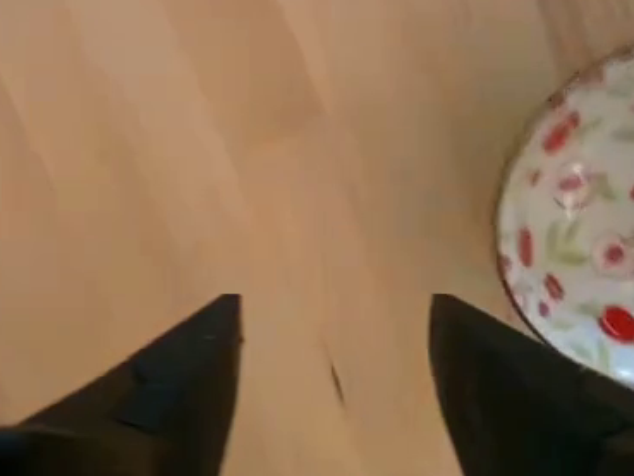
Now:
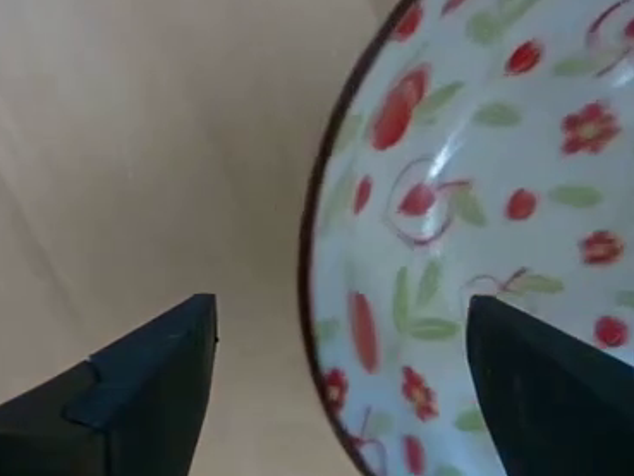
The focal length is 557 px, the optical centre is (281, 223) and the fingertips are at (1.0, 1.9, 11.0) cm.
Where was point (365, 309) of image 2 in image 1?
[528, 237]
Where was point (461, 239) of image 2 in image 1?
[598, 208]
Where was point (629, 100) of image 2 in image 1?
out of view
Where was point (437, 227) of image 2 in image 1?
[582, 199]
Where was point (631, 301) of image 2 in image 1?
out of view
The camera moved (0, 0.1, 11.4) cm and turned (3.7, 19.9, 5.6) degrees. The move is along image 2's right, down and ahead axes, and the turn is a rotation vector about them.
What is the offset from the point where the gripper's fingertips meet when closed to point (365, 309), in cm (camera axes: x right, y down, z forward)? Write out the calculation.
In image 1: (528, 237)
Lens distortion: too large to triangulate
Depth: about 12.9 cm
Right of the camera = (x - centre x) * depth / focal length = (365 - 281) * 12.9 / 557 = 1.9 cm
Down from the camera = (y - centre y) * depth / focal length = (309 - 223) * 12.9 / 557 = 2.0 cm
From the fingertips = (right, down, depth) - fingertips = (1.9, 2.0, 12.9) - (1.0, 1.9, 11.0) = (0.9, 0.1, 1.9) cm
Between the fingers? no
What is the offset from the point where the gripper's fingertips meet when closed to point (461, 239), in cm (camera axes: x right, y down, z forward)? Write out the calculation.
In image 1: (598, 208)
Lens distortion: too large to triangulate
Depth: about 13.3 cm
Right of the camera = (x - centre x) * depth / focal length = (461 - 281) * 13.3 / 557 = 4.3 cm
Down from the camera = (y - centre y) * depth / focal length = (239 - 223) * 13.3 / 557 = 0.4 cm
From the fingertips = (right, down, depth) - fingertips = (4.3, 0.4, 13.3) - (1.0, 1.9, 11.0) = (3.3, -1.5, 2.3) cm
Between the fingers? no
